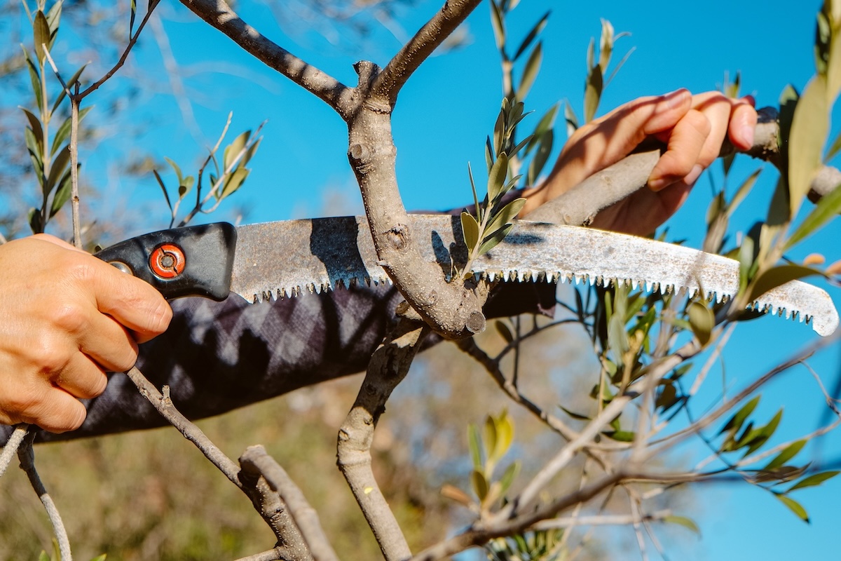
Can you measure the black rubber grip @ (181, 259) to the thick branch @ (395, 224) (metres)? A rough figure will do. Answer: The distance of the black rubber grip @ (181, 259) from the thick branch @ (395, 224) is about 0.18 metres.
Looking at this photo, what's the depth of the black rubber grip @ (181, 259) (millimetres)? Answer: Relative to the camera, the black rubber grip @ (181, 259) sits at a depth of 569 millimetres.
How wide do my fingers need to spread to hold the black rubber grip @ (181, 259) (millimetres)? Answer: Measured across, the black rubber grip @ (181, 259) comes to 40 millimetres.
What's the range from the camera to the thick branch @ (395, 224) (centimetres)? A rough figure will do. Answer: The distance between the lens and the thick branch @ (395, 224) is 44 centimetres.
